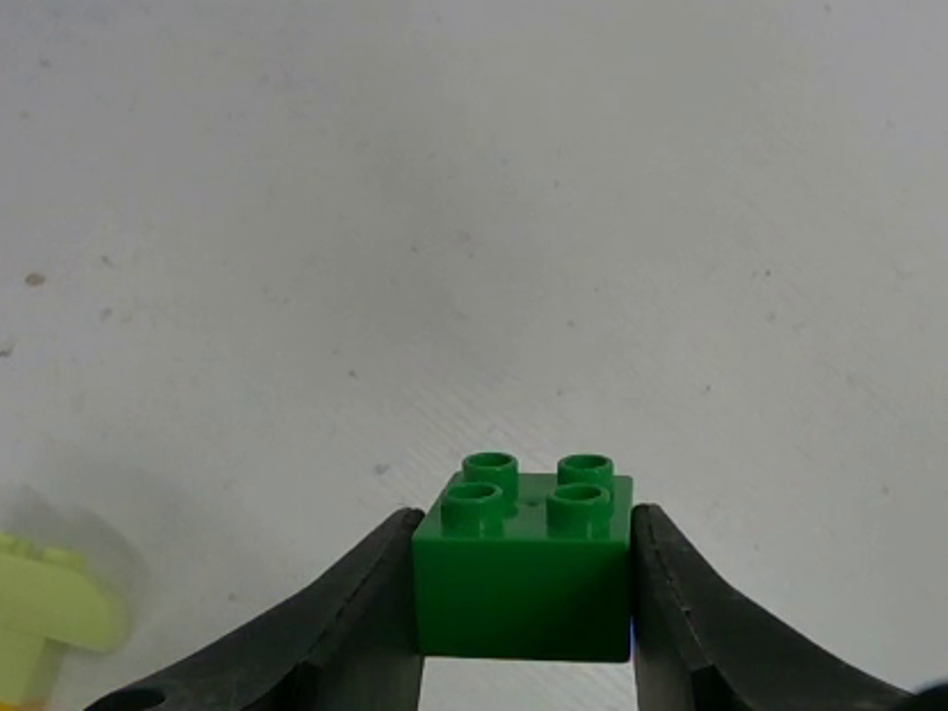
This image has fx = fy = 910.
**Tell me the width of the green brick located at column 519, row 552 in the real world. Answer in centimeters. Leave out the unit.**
3.0

